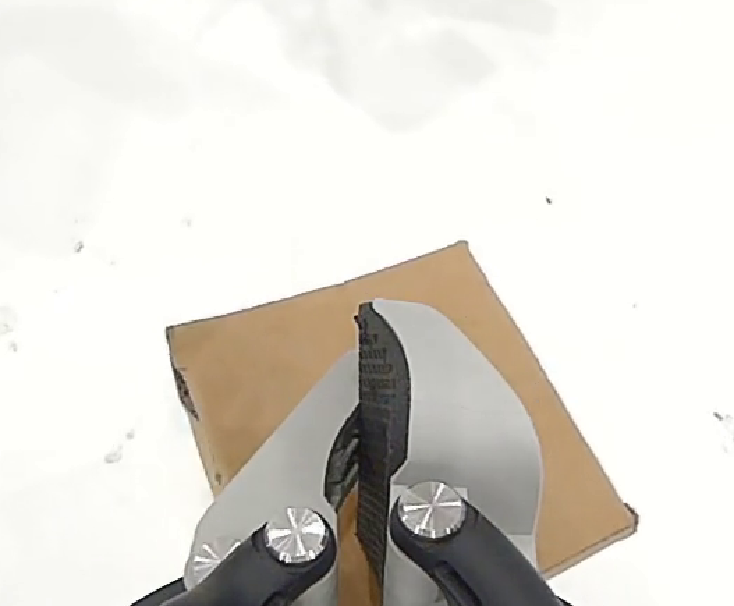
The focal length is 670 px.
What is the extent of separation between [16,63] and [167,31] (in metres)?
0.065

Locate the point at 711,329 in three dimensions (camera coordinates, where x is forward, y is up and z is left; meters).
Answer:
(0.268, -0.012, -0.138)

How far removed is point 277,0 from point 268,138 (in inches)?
3.43

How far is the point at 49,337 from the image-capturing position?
235 millimetres

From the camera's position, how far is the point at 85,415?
0.732ft

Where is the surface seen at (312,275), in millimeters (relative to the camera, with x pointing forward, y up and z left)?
(259, 9, 25)

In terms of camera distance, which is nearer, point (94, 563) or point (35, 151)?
point (94, 563)

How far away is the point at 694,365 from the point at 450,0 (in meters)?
0.218

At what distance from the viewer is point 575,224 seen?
0.286 meters

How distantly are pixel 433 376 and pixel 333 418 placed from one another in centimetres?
1.8

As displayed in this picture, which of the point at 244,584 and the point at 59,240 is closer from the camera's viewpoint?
the point at 244,584

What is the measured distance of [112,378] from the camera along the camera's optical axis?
0.756 ft

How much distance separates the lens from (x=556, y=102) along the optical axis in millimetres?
321

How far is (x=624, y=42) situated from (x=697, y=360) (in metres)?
0.182

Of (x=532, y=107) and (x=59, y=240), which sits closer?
(x=59, y=240)

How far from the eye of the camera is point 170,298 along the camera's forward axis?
24.8 cm

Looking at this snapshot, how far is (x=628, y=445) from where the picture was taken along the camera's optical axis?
9.41 inches

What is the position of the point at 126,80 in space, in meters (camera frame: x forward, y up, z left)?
(0.296, 0.094, 0.107)

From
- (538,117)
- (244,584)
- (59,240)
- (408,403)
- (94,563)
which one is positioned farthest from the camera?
(538,117)

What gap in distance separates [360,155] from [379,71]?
52mm

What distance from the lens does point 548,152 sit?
30.5 centimetres

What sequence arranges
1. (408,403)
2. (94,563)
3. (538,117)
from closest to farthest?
(408,403), (94,563), (538,117)

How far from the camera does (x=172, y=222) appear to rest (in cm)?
26.4
